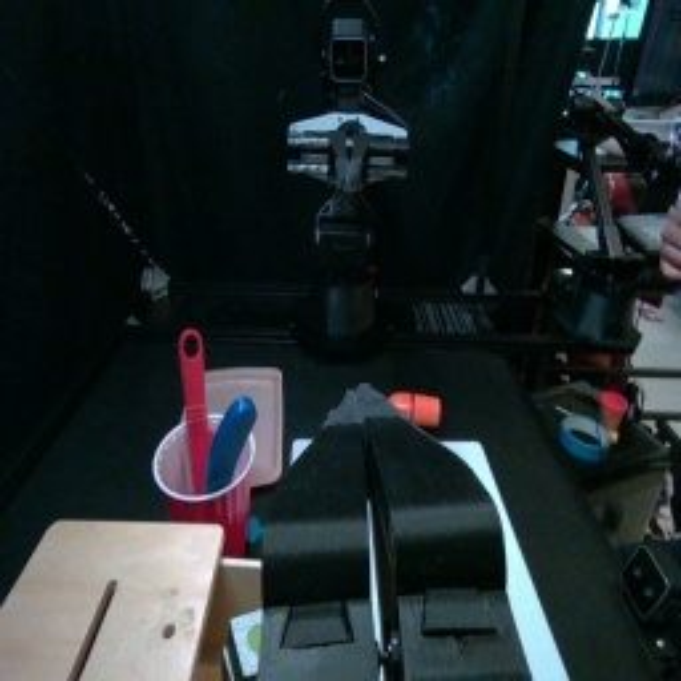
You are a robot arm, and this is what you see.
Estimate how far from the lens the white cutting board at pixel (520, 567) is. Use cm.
41.3 cm.
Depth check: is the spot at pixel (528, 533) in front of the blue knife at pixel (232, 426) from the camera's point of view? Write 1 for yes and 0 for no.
0
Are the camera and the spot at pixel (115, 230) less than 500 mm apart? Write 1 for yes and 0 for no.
0
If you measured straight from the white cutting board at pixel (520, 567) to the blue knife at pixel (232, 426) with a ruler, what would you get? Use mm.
305 mm.
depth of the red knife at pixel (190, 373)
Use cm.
36.5 cm.
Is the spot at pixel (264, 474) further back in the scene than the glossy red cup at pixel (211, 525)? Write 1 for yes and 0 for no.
1
